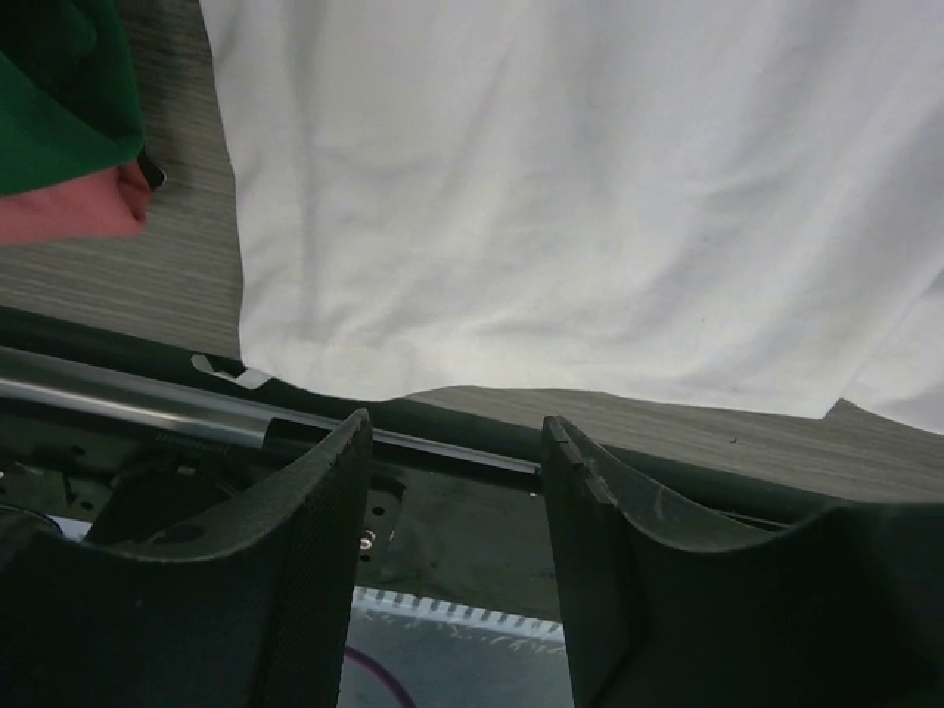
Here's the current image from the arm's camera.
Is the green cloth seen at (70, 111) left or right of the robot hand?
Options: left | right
left
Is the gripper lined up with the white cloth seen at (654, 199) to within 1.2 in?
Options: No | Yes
No
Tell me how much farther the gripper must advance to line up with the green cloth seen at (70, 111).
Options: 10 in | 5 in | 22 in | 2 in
2 in
